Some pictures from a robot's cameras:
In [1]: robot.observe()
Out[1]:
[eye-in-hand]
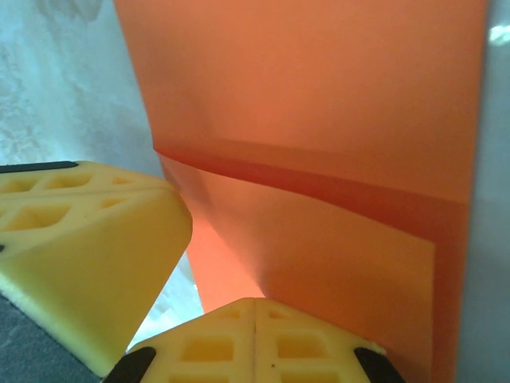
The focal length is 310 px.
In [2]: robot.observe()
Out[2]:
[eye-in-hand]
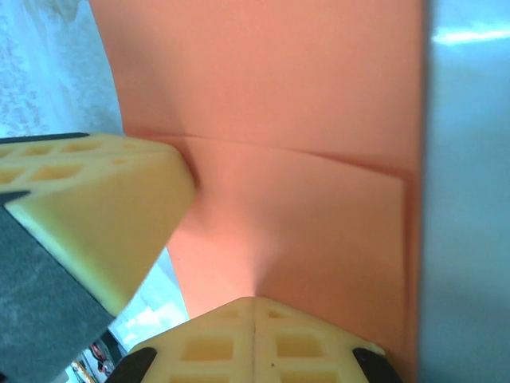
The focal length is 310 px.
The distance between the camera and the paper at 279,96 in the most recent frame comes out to 2.4 in.
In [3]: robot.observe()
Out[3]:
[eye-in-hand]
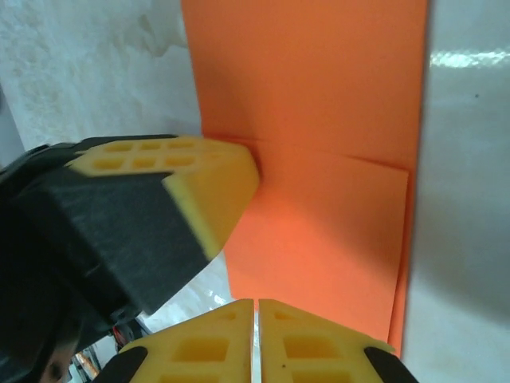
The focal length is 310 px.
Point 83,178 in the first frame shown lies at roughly 3.1 in from the camera.
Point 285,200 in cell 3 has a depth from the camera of 4.9 in.
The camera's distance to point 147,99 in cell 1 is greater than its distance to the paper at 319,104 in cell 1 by 1.7 in.
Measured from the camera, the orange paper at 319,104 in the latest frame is 3.9 in away.
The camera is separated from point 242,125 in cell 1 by 3.1 in.
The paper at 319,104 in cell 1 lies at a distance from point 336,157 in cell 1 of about 0.4 in.
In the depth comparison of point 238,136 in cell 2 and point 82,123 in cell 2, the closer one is point 238,136 in cell 2.
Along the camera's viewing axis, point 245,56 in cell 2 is 2.5 in out.
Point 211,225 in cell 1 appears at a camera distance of 4.1 in.
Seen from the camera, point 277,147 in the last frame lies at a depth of 4.7 in.
